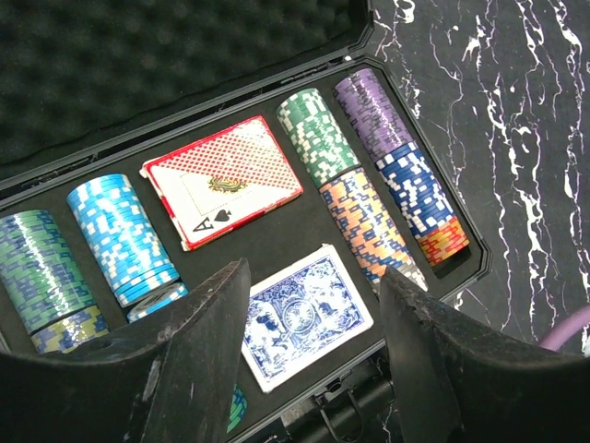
Operator: What depth would a depth sensor at the camera report for pixel (346, 266)?
Robot: Relative to the camera, pixel (346, 266) sits at a depth of 29.0 centimetres.
Operator: Estimate how far from the lens pixel (181, 83) is.
Robot: Pixel (181, 83) appears at a camera distance of 29.1 centimetres.
Operator: What depth would a depth sensor at the camera report for pixel (427, 128)?
Robot: From the lens, pixel (427, 128) is about 38.9 centimetres away.
Operator: Estimate how far pixel (20, 276) lies from pixel (427, 128) in the physical scene.
Robot: The actual distance between pixel (427, 128) and pixel (20, 276) is close to 35.0 centimetres.
Operator: What's the distance to pixel (20, 276) from the camera position?
Robot: From the lens, pixel (20, 276) is about 23.9 centimetres away.
